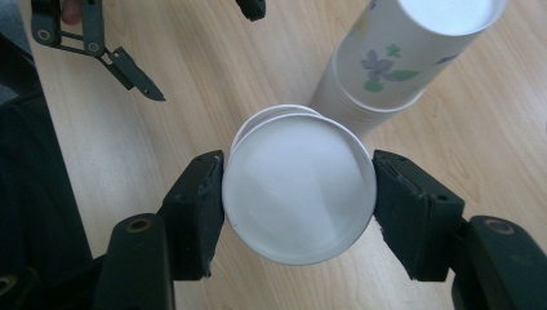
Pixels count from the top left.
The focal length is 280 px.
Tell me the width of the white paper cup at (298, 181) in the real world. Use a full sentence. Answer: The physical width of the white paper cup at (298, 181) comes out to 2.0 in.
